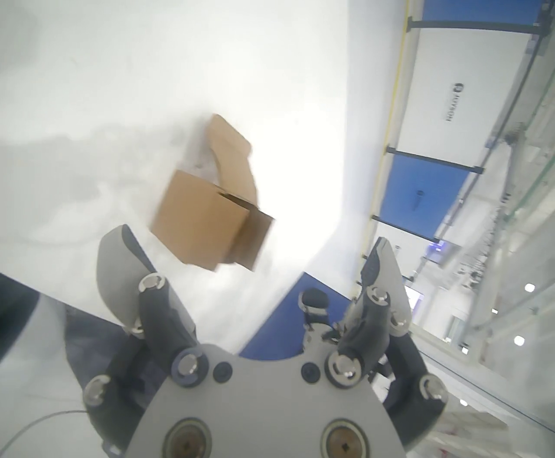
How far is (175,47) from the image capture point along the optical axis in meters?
0.191

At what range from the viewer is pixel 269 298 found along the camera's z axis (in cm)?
59.6

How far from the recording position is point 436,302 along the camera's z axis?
5.463m

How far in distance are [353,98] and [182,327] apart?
7.533 ft

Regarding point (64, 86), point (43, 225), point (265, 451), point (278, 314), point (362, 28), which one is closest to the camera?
point (265, 451)

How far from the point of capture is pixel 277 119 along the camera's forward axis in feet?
1.092

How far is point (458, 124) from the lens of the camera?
2142 mm

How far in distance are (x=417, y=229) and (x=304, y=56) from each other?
3.860m

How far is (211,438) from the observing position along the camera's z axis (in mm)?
47

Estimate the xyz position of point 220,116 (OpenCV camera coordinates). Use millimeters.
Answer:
(-60, -136, 249)

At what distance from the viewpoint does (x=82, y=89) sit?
0.509 ft

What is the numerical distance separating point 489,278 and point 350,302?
20.942 ft

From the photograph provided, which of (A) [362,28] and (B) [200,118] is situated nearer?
(B) [200,118]

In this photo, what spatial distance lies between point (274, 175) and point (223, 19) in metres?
0.225

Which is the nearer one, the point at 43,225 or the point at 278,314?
the point at 43,225

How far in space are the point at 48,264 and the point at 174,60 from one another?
9.10 inches

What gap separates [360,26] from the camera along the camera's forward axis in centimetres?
152.2

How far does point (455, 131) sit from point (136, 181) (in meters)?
3.164

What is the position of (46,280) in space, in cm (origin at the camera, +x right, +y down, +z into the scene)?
(-21.8, 5.1, 18.8)

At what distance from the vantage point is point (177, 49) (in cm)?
19.3

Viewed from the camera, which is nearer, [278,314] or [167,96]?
[167,96]

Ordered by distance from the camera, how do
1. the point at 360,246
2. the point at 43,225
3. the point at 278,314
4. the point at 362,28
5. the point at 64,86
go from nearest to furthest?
the point at 64,86 < the point at 43,225 < the point at 278,314 < the point at 362,28 < the point at 360,246

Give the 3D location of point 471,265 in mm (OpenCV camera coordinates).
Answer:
(5166, 943, 5019)
